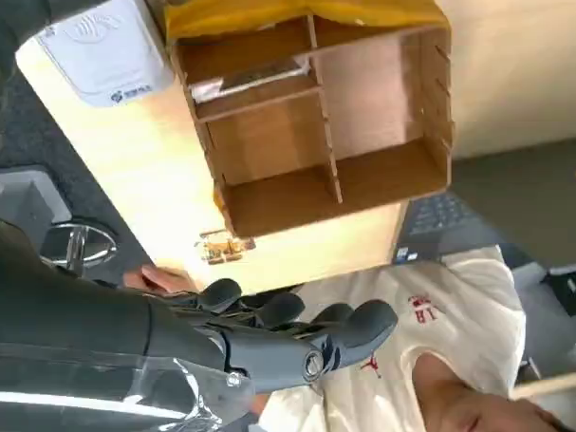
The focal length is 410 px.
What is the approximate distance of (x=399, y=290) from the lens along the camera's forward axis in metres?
0.75

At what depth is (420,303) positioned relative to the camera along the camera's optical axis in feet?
2.40

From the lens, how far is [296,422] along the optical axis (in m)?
0.66

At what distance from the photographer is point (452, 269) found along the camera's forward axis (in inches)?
30.40

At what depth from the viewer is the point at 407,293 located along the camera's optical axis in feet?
2.44

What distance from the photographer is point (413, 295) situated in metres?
0.74

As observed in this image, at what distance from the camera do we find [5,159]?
138.8 cm

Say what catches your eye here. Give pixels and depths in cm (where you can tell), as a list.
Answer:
- pale flat card [237, 80]: 31.7 cm
- white card sensor [102, 51]

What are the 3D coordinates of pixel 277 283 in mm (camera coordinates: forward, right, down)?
(737, -20, 121)

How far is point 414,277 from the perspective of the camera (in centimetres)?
76.3
